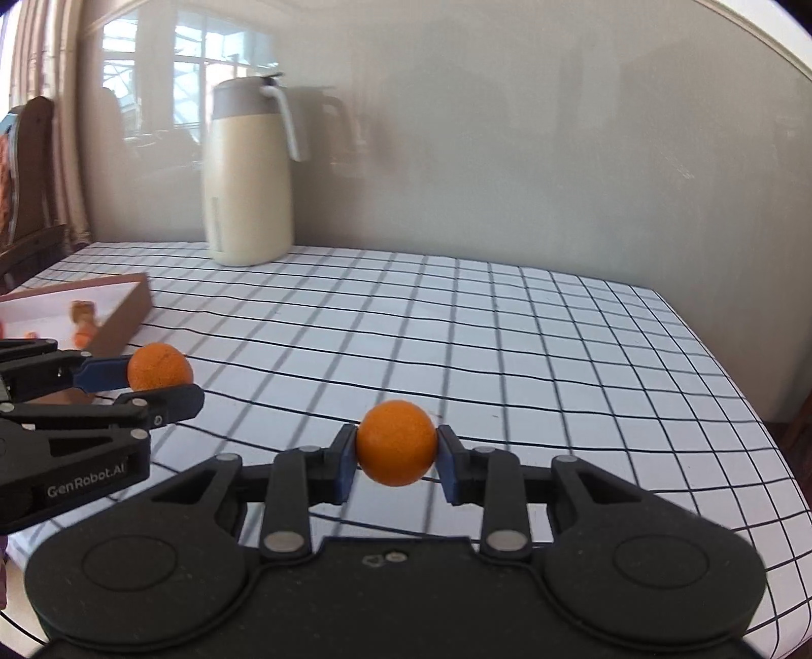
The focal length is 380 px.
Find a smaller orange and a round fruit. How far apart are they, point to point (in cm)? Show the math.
Smaller orange: at (156, 364), depth ≈ 16.8 cm
Round fruit: at (396, 440), depth ≈ 12.8 cm
Offset across the image ≈ 12.6 cm
Depth offset = 16.8 - 12.8 = 4.0 cm
Distance = √(offset across the image² + depth offset²) = √(12.6² + 4.0²) = 13.2 cm
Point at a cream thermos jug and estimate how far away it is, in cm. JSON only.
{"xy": [252, 145], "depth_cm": 42.4}
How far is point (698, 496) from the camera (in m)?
0.191
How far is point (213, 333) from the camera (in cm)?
35.5
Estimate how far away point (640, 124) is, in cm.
41.4
